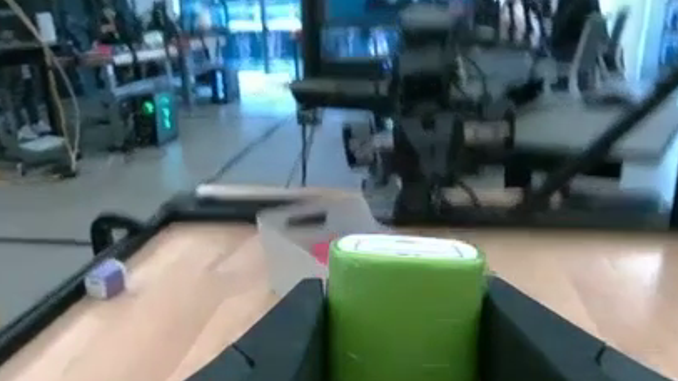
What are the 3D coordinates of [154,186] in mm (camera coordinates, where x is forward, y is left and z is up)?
(3812, 1295, 27)

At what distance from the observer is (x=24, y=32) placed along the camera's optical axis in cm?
403.6

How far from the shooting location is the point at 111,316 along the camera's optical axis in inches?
21.92

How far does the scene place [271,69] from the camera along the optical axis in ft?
18.630

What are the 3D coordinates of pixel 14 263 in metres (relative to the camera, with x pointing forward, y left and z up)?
(2.676, 1.610, -0.362)

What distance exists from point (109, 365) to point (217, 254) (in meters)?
0.235

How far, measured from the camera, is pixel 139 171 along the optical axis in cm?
420.2

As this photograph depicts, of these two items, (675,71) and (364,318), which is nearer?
(364,318)

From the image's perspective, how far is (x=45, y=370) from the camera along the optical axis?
0.472 m

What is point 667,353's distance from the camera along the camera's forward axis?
18.50 inches

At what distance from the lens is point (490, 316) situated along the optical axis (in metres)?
0.091

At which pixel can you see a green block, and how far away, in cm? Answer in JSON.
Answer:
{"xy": [408, 335], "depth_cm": 8.9}

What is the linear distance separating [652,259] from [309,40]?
0.794 metres

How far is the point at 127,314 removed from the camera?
560 mm

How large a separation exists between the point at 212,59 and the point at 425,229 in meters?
5.239

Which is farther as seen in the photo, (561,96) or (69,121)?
(69,121)

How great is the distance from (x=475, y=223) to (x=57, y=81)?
4.336 m

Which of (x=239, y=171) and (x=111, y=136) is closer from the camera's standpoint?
(x=239, y=171)
